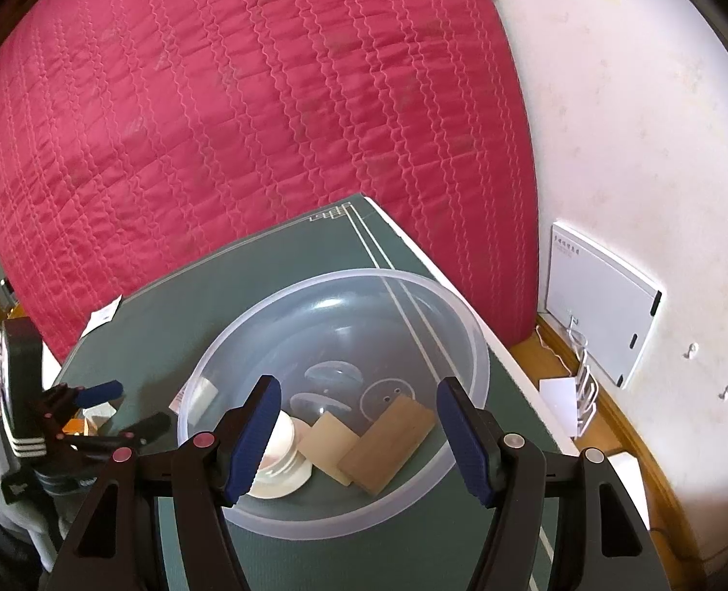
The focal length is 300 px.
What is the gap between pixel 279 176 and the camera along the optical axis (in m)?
0.586

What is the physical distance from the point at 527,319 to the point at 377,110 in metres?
0.843

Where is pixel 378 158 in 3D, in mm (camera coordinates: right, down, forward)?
(33, -301, 607)

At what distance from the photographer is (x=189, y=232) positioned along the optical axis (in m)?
0.589

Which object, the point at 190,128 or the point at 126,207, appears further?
the point at 126,207

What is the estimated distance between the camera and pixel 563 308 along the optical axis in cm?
79.3

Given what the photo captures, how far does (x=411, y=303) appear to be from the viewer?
265 mm

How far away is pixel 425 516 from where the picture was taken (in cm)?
12.5

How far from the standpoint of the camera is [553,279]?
806mm

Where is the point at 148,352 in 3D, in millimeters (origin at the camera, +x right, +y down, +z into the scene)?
(-306, 80, 338)

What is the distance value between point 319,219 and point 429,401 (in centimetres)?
43.5

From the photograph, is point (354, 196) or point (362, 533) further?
point (354, 196)

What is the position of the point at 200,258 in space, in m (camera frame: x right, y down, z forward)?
(-0.363, -0.085, 0.591)

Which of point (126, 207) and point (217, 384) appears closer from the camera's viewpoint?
point (217, 384)

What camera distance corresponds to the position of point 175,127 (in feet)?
1.536

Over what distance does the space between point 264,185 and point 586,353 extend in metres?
0.980

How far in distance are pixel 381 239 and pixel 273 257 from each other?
17.6cm

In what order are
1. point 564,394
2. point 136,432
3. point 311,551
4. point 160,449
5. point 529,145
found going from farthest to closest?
point 564,394 > point 529,145 > point 160,449 > point 136,432 > point 311,551

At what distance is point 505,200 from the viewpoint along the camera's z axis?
710 mm

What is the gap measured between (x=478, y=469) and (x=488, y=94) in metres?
0.782

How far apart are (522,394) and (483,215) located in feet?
2.128

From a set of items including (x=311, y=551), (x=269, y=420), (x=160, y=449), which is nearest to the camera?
(x=269, y=420)

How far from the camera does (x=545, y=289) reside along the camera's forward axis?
2.867 feet
